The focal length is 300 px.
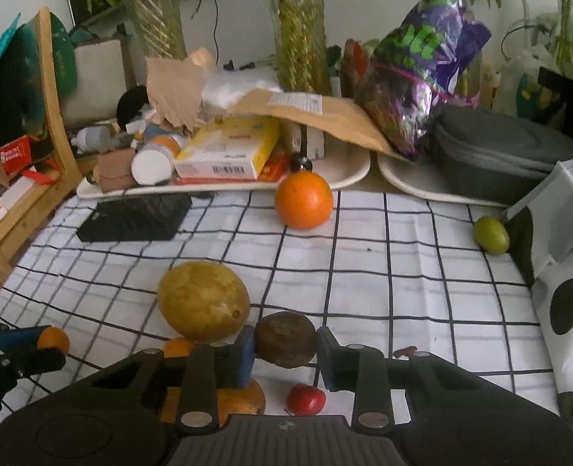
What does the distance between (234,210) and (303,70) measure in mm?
224

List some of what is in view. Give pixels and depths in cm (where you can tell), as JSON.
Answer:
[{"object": "big yellow-brown fruit", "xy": [203, 300], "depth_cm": 17.4}, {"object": "grey pouch", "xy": [499, 157], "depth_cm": 21.7}, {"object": "green fruit", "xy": [491, 230], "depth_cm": 21.9}, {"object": "black-spotted cloth", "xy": [572, 270]}, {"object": "wooden chair", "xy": [52, 113], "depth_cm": 58.2}, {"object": "round brown fruit", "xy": [285, 339], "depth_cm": 12.1}]

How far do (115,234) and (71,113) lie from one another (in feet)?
2.391

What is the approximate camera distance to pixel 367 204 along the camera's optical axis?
0.287 meters

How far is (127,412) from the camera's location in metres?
0.050

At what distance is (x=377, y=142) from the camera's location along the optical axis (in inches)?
11.73

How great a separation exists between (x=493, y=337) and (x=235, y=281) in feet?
0.610

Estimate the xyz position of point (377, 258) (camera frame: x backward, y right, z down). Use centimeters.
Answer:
(-23.8, 7.4, 2.0)

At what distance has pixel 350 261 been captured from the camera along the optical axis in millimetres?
238

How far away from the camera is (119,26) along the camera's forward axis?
0.775 meters

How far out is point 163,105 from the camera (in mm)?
342

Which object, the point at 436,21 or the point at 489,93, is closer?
the point at 436,21

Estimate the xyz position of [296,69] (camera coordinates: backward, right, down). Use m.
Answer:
(-0.375, 0.014, -0.228)

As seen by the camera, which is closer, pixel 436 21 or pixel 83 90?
pixel 436 21

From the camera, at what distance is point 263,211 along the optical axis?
299 mm

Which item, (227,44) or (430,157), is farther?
(227,44)

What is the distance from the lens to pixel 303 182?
9.89 inches

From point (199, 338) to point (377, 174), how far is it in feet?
0.817
